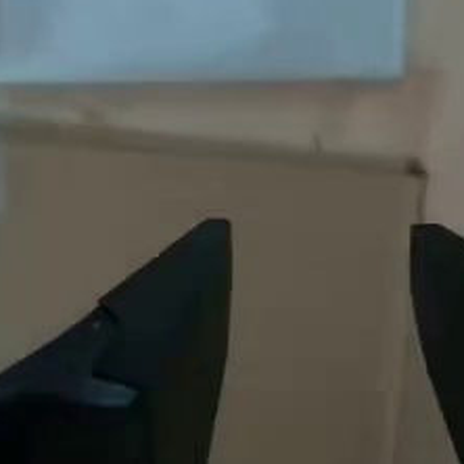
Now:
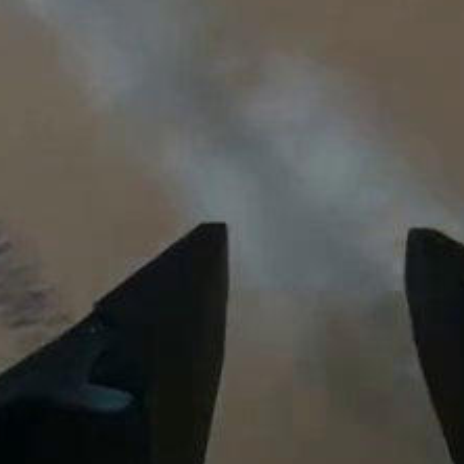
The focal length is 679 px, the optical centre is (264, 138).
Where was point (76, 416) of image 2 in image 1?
on the gripper
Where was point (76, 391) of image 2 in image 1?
on the gripper
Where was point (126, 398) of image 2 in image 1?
on the gripper
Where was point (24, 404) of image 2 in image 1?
on the gripper
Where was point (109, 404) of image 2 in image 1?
on the gripper
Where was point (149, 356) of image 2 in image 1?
on the gripper
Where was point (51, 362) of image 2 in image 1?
on the gripper
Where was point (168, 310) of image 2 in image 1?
on the gripper
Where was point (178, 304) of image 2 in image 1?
on the gripper
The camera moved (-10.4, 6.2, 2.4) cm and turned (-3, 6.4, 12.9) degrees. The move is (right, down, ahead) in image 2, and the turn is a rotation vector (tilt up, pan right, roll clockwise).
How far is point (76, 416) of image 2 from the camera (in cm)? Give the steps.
Match in image 1: it moves with the camera, so can't triangulate
Estimated depth ≈ 4.4 cm
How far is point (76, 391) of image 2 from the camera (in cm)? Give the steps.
Match in image 1: it moves with the camera, so can't triangulate
Estimated depth ≈ 5.8 cm
